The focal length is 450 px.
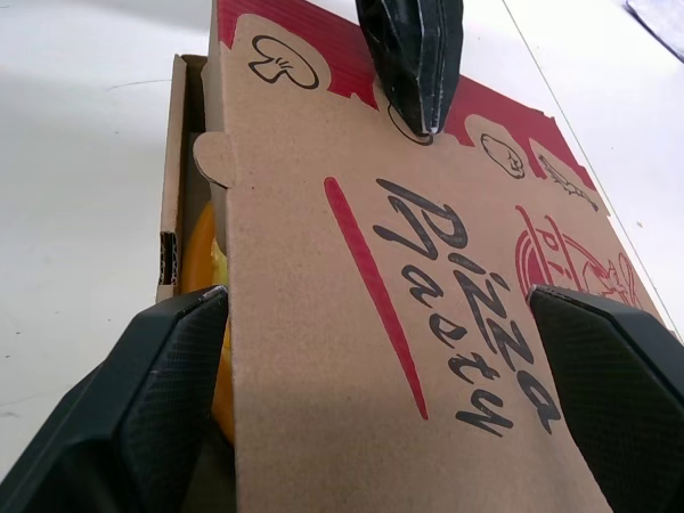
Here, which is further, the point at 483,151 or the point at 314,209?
the point at 483,151

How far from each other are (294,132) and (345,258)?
3.9 centimetres

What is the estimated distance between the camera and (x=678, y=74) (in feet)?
1.582

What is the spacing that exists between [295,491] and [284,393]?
17 millimetres

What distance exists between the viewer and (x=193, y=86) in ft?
0.522

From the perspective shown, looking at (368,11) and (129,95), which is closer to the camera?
(368,11)

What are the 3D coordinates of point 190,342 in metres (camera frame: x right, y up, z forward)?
(-0.027, -0.016, 0.081)

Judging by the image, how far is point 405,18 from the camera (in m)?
0.140

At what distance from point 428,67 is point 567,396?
0.348 ft

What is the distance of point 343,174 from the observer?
0.121 m

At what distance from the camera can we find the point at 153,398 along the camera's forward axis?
0.065 meters

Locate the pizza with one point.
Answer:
(202, 281)

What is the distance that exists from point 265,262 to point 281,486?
0.142 ft

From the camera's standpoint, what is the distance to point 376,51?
0.493 ft

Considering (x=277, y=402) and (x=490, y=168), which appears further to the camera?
(x=490, y=168)

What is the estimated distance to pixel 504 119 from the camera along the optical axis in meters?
0.203

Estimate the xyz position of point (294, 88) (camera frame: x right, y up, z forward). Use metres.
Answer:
(-0.014, 0.049, 0.130)

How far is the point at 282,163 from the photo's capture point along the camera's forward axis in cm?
11.3
